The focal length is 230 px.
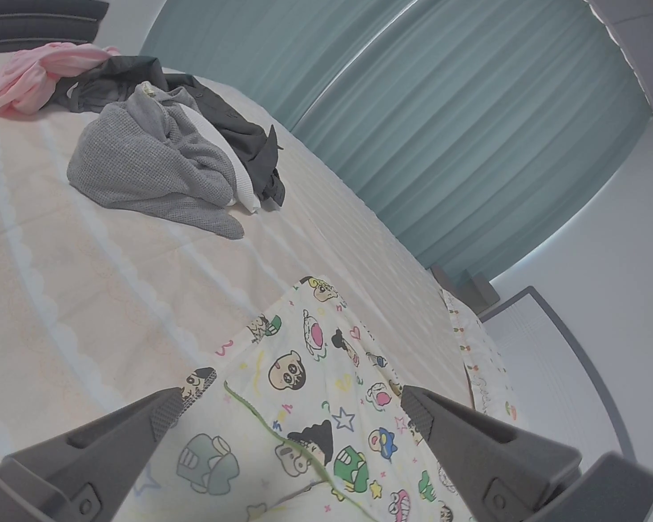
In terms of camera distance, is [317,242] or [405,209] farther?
[405,209]

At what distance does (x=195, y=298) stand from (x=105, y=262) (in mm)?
90

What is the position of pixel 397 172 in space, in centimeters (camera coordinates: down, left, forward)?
(-52.5, -43.1, 132.5)

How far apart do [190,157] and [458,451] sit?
345 mm

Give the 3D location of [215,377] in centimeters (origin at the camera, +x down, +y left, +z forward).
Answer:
(9.6, 8.9, 16.1)

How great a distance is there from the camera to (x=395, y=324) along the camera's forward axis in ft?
1.599

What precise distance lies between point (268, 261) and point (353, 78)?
136.3 cm

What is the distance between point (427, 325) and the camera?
65.6 cm

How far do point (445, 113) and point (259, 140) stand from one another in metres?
1.293

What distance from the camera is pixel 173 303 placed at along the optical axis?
0.173 m

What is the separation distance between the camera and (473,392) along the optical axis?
570 millimetres

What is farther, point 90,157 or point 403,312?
point 403,312

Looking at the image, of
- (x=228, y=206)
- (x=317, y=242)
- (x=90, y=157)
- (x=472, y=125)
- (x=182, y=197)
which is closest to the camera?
(x=90, y=157)

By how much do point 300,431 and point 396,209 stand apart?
1403mm

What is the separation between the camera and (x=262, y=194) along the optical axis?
15.11 inches

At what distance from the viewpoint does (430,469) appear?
248 mm

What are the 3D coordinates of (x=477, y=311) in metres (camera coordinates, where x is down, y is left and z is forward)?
(0.300, -0.960, 1.323)

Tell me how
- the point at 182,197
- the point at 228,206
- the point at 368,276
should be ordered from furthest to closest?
the point at 368,276
the point at 228,206
the point at 182,197

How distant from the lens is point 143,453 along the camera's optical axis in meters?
0.048

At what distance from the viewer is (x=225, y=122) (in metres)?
0.309

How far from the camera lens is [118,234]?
0.552 feet

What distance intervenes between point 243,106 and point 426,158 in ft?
3.331

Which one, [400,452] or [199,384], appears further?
[400,452]
